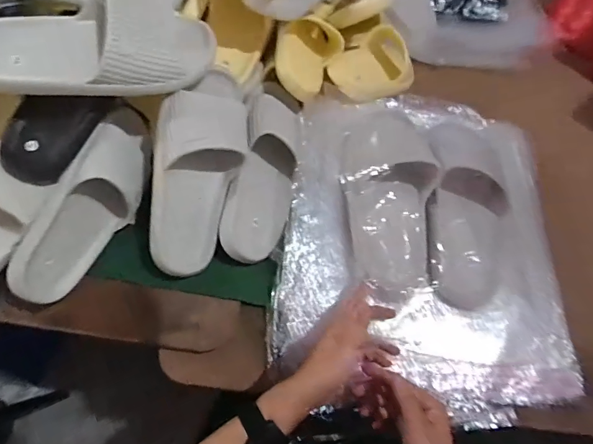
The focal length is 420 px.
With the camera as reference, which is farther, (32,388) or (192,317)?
(32,388)

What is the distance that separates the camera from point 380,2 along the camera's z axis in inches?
25.19

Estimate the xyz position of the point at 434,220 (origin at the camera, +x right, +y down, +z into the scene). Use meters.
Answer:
(0.176, -0.002, 0.551)

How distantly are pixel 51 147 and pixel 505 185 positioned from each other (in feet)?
1.929

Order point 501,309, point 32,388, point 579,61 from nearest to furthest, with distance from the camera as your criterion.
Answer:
point 501,309 → point 579,61 → point 32,388

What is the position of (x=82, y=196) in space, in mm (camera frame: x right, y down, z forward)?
(-267, -31, 512)

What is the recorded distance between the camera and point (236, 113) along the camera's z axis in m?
0.538

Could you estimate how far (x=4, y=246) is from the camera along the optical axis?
0.501 metres

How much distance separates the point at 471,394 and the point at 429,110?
426mm

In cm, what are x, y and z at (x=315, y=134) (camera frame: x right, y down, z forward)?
(2.5, -12.3, 59.4)

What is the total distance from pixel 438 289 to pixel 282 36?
1.385 feet

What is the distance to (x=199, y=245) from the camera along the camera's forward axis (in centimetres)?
54.6

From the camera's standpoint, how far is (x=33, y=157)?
0.490m

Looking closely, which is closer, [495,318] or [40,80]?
[40,80]

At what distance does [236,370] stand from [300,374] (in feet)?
0.432

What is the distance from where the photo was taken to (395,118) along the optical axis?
0.592 m

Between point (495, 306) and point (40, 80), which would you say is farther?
point (495, 306)

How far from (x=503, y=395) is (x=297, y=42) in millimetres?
554

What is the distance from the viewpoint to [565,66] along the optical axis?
86.5 centimetres

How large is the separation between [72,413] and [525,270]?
3.409ft

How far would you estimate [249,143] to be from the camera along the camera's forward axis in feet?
1.826

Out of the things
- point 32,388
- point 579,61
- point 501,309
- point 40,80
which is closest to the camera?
point 40,80

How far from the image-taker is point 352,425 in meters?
0.501
